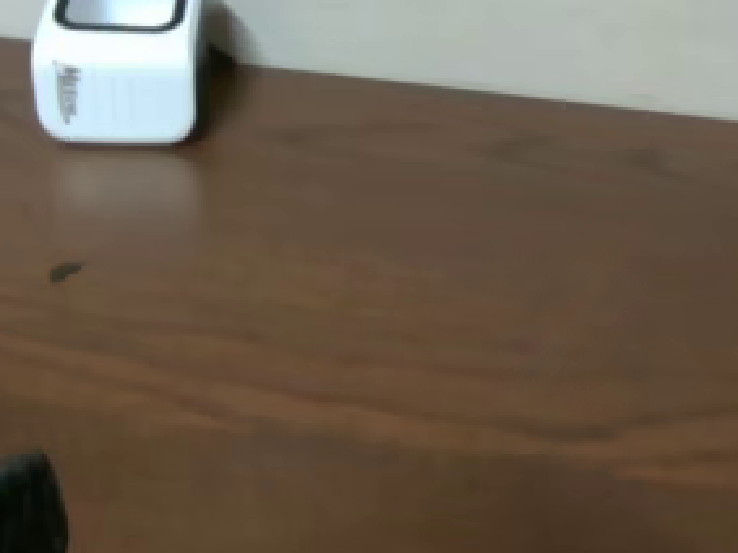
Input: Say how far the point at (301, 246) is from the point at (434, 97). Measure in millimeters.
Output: The vector from the point at (301, 246) to the point at (434, 97) has a length of 206 millimetres.
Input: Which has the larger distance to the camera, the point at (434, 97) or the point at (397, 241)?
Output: For the point at (434, 97) versus the point at (397, 241), the deeper object is the point at (434, 97).
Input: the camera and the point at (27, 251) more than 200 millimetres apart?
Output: Yes
